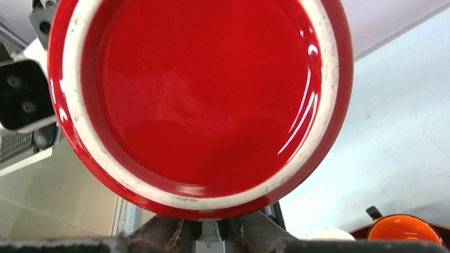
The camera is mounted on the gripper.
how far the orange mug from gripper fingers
14.5 inches.

